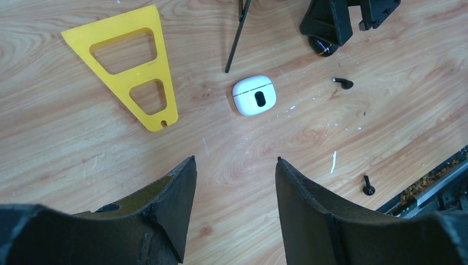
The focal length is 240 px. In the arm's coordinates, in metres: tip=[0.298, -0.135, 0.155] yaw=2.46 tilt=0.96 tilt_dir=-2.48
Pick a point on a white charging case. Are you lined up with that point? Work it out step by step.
White charging case: at (254, 94)
Where the gripper would land if lowered straight down: (199, 152)
Offset right in the image ≈ 0.061 m
Offset up in the image ≈ 0.071 m
Image right, in the arm's axes = (cos(yaw), sin(yaw)) = (cos(2.46), sin(2.46)) = (-0.777, 0.630)
Image up, in the arm's axes = (-sin(yaw), cos(yaw)) = (-0.630, -0.777)
Move = offset right * image right + offset up * image up = 0.061 * (-0.777, 0.630) + 0.071 * (-0.630, -0.777) = (-0.092, -0.017) m
Goal = tip + move = (0.298, -0.135) + (-0.092, -0.017) = (0.206, -0.152) m
Distance to move = sqrt((-0.092)^2 + (-0.017)^2) = 0.094 m
Lined up (within 0.02 m)? 0.094 >= 0.02, so no
